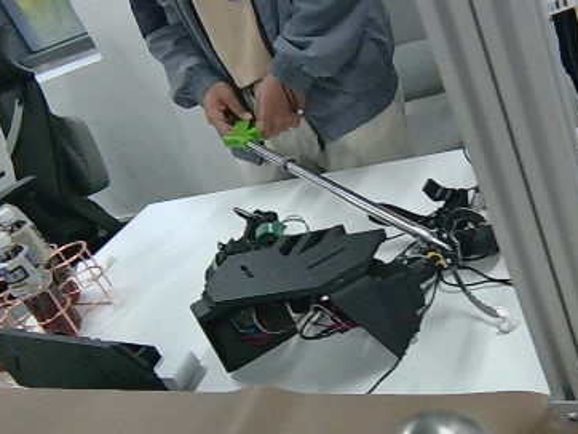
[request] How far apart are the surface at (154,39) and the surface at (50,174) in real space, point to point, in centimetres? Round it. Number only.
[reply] 142
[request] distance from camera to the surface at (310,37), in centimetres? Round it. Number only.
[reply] 130
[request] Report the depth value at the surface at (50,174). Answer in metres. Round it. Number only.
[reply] 2.77
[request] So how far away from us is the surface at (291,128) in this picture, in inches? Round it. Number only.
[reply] 56
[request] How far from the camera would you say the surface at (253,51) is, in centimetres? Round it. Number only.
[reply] 139
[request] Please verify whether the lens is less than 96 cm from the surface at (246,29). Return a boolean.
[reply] False
